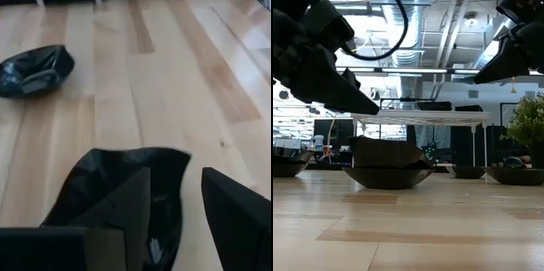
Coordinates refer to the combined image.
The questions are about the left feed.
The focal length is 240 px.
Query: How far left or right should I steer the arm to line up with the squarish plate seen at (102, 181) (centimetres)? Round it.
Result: Left: 5 cm
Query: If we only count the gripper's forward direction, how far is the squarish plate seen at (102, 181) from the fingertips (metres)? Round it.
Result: 0.06 m
